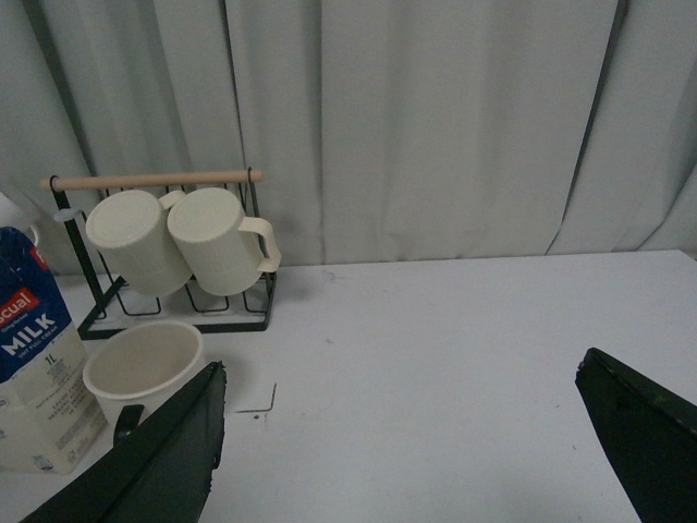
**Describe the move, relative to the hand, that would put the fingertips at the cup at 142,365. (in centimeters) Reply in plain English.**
Using the gripper's own axes, the move from the fingertips to the cup at 142,365 is 20.3 cm left, 21.3 cm down and 22.7 cm forward.

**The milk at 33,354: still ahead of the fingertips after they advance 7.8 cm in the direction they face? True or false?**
True

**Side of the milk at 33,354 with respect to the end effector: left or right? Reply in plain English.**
Compared with the jaws, the milk at 33,354 is off to the left.

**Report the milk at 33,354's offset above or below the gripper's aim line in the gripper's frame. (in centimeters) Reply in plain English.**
The TCP, moving up or down in the gripper's frame to center on the milk at 33,354, needs to go 14.6 cm down.

